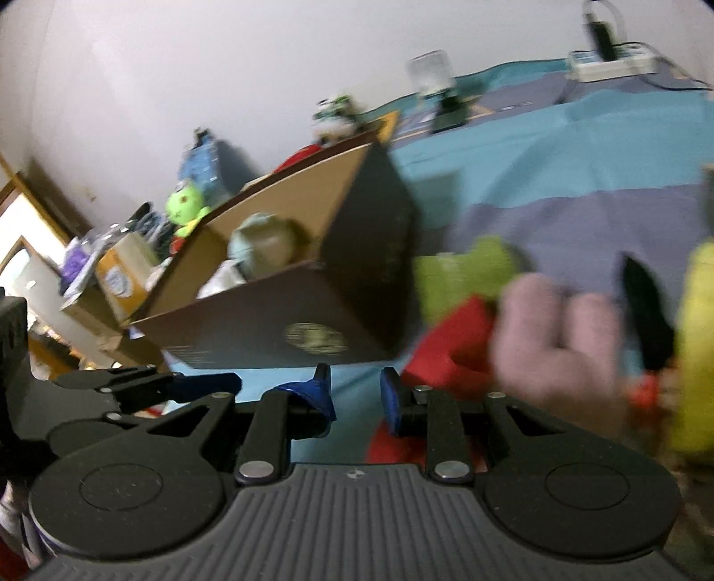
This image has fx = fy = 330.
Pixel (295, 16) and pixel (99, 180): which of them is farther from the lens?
The farther one is pixel (99, 180).

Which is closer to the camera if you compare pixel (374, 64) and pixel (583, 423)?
Pixel (583, 423) is in front.

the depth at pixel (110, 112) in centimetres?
Looks like 78.9 cm.

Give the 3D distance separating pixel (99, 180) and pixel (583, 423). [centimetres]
171.5 cm or so.

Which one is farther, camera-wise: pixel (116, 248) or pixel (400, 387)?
Pixel (116, 248), it's more distant.

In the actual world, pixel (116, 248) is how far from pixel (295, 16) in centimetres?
Straight line: 72.5 cm.

